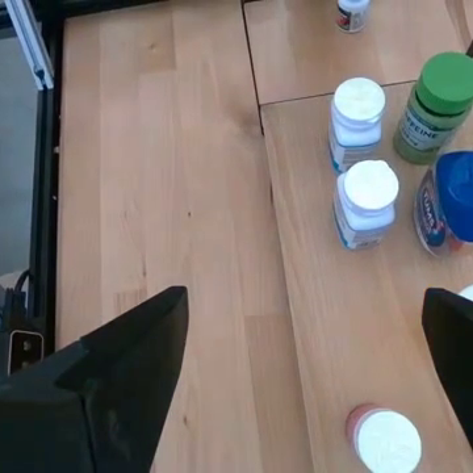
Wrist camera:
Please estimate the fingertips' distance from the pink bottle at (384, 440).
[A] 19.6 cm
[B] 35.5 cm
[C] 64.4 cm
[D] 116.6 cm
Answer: A
